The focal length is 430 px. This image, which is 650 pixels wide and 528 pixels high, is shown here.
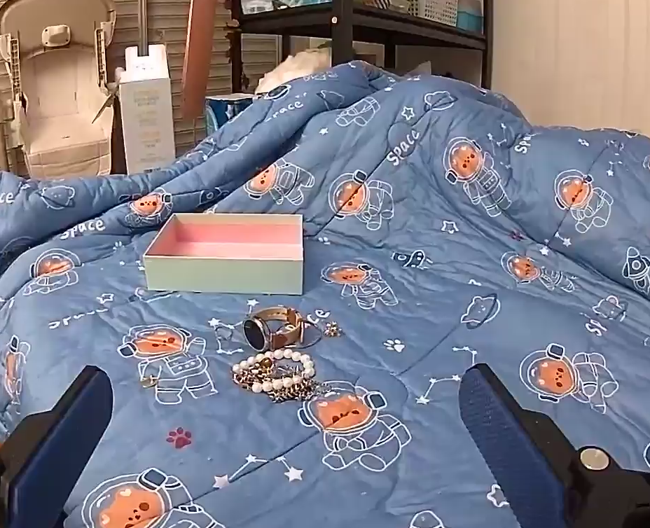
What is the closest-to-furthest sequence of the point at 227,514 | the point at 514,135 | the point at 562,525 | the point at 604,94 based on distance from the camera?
the point at 562,525
the point at 227,514
the point at 514,135
the point at 604,94

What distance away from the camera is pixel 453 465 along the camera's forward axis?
30.5cm

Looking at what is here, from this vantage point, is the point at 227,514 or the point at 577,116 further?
the point at 577,116

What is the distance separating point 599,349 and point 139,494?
0.464m

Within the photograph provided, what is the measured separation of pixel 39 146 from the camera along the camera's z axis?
1.235 metres

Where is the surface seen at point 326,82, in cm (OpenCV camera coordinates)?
(0.9, -36.2, 80.8)

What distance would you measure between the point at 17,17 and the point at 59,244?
1237 mm

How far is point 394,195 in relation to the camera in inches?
26.48

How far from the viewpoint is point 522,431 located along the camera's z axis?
8.3 cm

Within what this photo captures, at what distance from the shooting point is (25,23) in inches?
43.38

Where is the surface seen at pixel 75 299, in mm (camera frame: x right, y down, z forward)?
(-305, 47, 467)

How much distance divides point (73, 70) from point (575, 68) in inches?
72.44

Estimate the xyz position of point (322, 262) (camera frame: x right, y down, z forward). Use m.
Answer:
(-0.003, -0.003, 0.609)

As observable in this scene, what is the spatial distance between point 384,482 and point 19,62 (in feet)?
5.454

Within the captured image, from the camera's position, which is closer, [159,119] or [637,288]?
[637,288]

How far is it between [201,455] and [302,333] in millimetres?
190

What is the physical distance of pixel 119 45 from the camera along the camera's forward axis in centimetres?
147.9

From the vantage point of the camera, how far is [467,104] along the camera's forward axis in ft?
2.200

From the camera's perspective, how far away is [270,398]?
371mm

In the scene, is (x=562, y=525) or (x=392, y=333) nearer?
(x=562, y=525)

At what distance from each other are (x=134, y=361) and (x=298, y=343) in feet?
0.552

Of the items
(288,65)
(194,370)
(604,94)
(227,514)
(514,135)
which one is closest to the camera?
(227,514)

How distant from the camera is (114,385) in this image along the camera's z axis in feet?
1.148
